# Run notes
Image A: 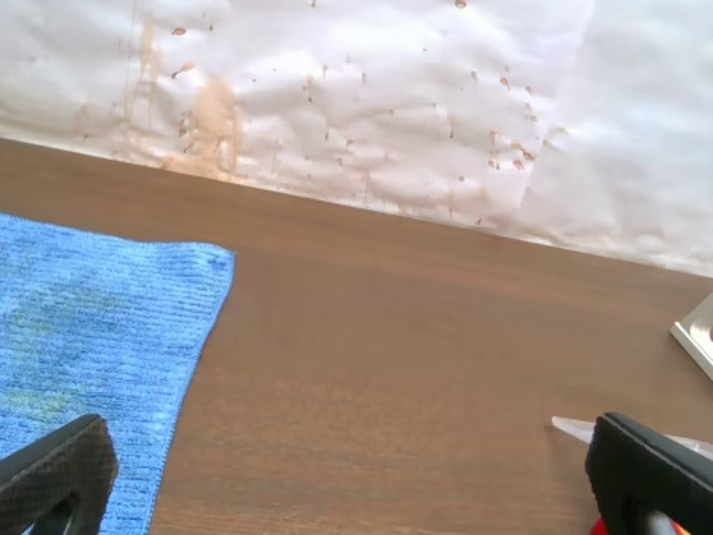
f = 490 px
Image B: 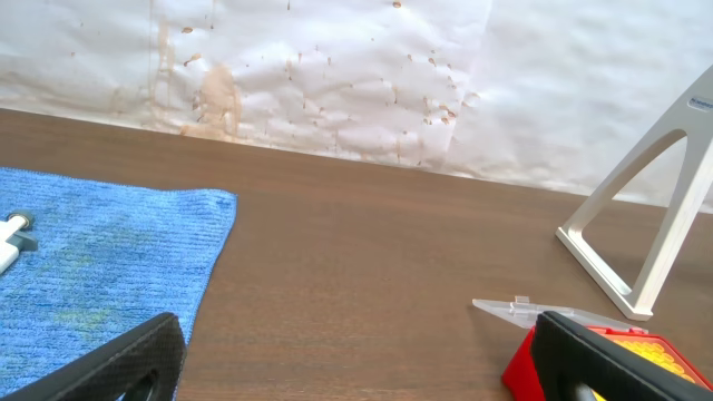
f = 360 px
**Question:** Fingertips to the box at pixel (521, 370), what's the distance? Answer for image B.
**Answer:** About 23.9 centimeters.

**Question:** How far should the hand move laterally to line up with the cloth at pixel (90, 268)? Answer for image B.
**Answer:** 23.3 centimeters left.

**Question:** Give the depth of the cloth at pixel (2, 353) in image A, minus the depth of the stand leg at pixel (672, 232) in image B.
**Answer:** -6.7 centimeters.

